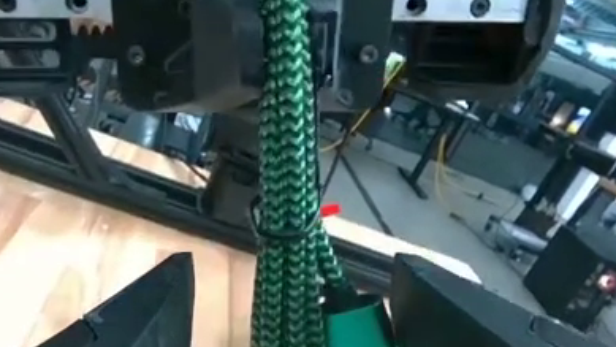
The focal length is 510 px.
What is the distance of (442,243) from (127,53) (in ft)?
11.793

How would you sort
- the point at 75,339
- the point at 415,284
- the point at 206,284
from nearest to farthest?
the point at 75,339, the point at 415,284, the point at 206,284

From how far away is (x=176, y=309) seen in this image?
3.29 inches

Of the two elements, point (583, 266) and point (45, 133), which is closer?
point (45, 133)

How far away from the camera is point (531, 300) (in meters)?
3.305

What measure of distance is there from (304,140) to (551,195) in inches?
172.19

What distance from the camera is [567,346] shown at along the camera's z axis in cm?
7.1

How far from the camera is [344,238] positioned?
633 mm

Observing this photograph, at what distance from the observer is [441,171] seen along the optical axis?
489.7cm

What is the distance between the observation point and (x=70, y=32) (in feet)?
0.437

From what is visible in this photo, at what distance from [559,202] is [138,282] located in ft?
14.328

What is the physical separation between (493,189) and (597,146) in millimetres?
1105

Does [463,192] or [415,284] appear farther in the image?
[463,192]

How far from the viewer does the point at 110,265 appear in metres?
0.410

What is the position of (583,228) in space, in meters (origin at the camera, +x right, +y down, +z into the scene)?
(1.736, 0.356, 3.447)

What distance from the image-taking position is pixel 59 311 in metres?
0.337

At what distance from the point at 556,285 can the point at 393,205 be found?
114.0 cm

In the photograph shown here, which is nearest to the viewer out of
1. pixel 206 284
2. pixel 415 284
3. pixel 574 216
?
pixel 415 284

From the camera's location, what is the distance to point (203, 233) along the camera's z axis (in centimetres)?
51.4

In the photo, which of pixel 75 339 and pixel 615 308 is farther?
pixel 615 308

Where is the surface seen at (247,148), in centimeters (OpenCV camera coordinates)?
(-5.6, -2.3, 47.0)

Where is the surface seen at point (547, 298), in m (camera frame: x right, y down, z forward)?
(1.472, 0.780, 3.331)

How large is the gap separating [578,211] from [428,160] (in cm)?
137.2
